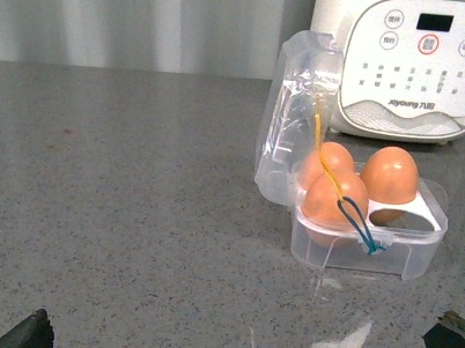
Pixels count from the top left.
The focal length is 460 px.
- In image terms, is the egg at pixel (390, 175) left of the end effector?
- no
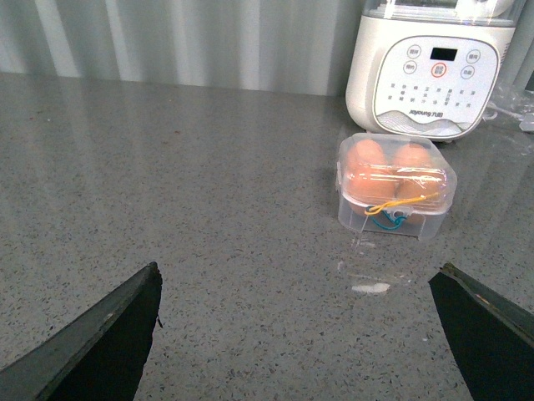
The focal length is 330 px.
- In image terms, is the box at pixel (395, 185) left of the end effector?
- no
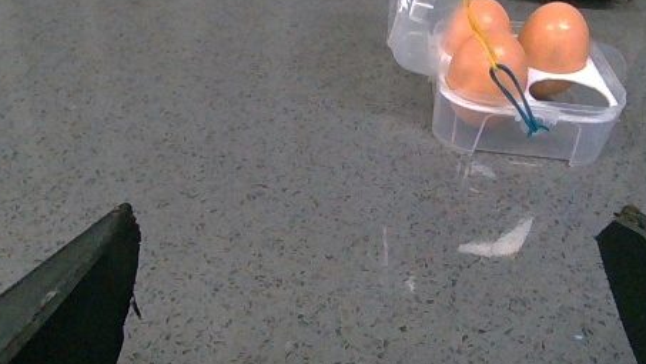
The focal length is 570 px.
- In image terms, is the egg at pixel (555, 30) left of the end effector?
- no
